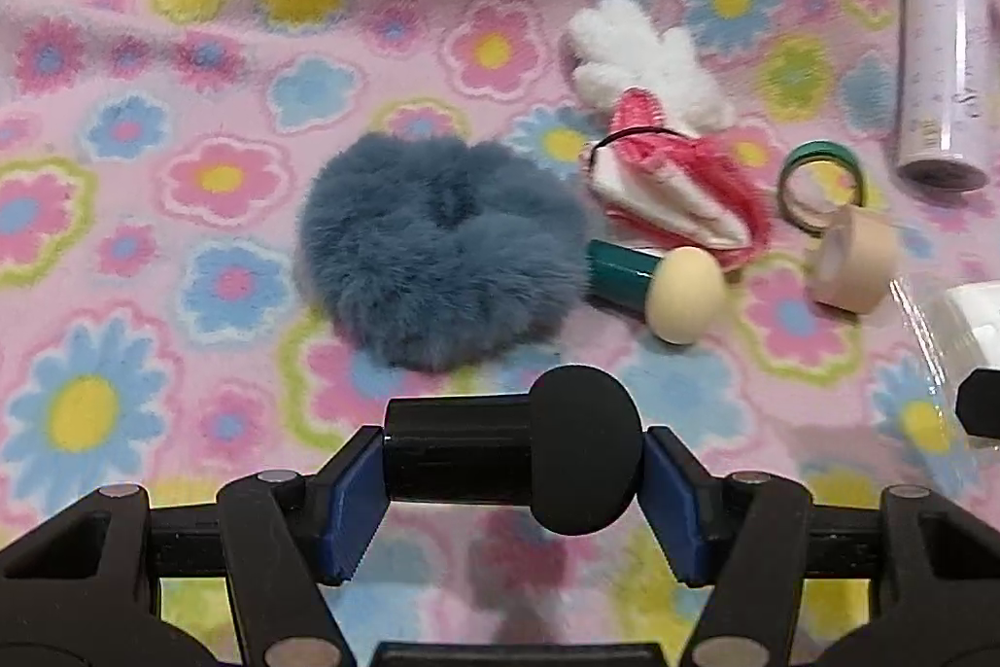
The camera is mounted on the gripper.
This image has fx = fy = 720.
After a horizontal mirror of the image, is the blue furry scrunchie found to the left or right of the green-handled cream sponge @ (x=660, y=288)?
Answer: right
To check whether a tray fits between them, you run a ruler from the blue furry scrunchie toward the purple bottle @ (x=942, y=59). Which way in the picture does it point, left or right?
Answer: right
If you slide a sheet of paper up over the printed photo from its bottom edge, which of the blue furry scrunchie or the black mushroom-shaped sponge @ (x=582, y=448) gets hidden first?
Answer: the black mushroom-shaped sponge
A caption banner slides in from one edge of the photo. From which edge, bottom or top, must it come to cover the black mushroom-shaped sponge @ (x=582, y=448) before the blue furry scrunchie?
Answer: bottom
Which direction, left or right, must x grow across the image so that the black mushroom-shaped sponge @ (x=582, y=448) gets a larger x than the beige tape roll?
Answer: left
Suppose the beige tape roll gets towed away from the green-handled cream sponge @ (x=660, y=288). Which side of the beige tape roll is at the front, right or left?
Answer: right
